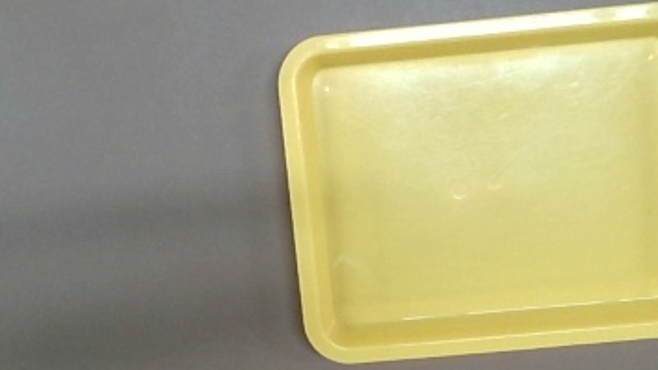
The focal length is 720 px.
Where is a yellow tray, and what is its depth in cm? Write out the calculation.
Pixel: (497, 183)
Edge pixels: (492, 20), (523, 349)
Span in the image = sqrt((523 - 492)^2 + (349 - 20)^2) = 330 px
Real span: about 26.5 cm
Distance = focal length * real span / span in the image = 720 * 26.5 / 330 = 57.8 cm
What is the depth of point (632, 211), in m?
0.591
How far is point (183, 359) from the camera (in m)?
0.623
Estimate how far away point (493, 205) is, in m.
0.594
